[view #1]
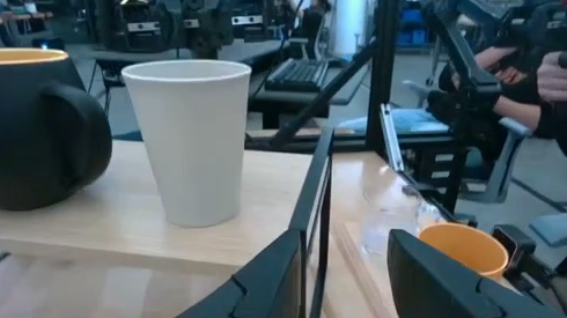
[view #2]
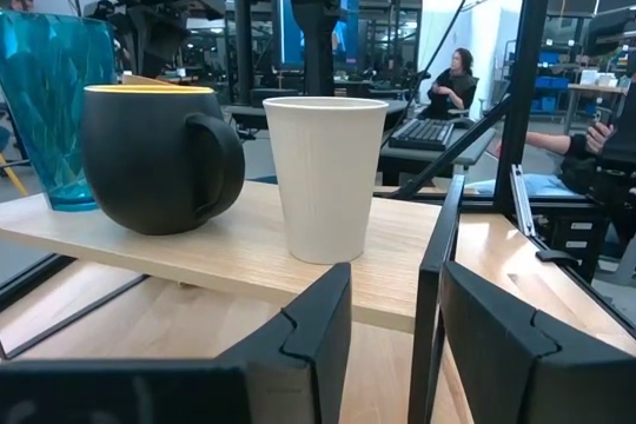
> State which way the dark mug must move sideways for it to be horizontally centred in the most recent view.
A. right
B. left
A
